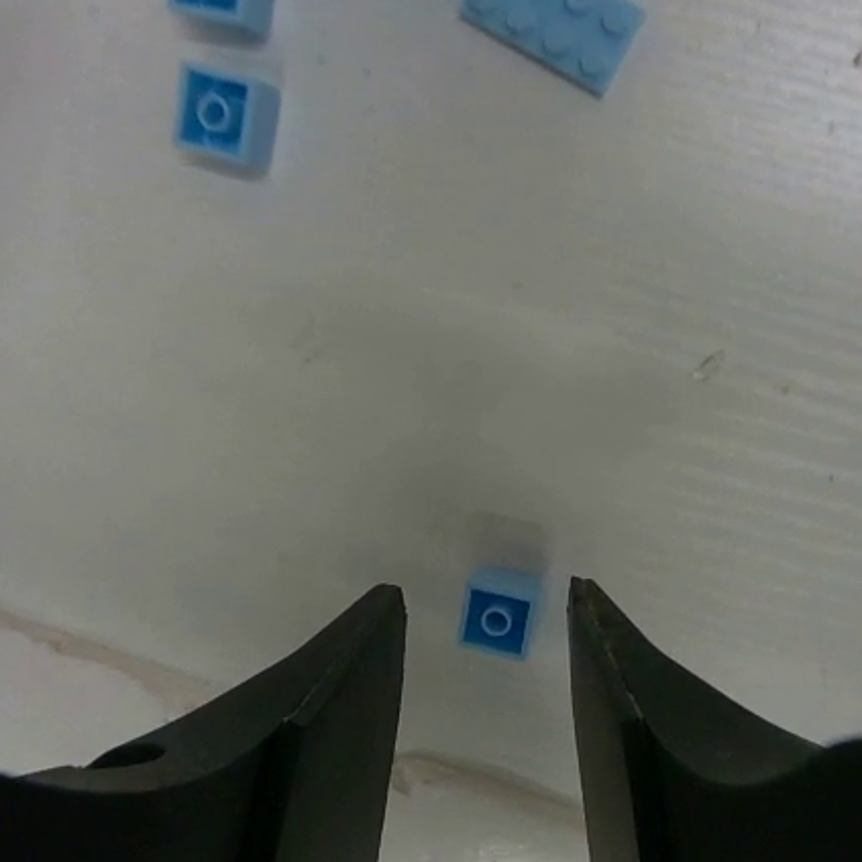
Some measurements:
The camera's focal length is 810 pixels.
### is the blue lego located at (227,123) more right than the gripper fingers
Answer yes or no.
no

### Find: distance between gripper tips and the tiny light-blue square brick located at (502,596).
About 2.5cm from the tiny light-blue square brick located at (502,596).

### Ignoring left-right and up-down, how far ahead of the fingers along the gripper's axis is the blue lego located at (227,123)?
Roughly 7.6cm.

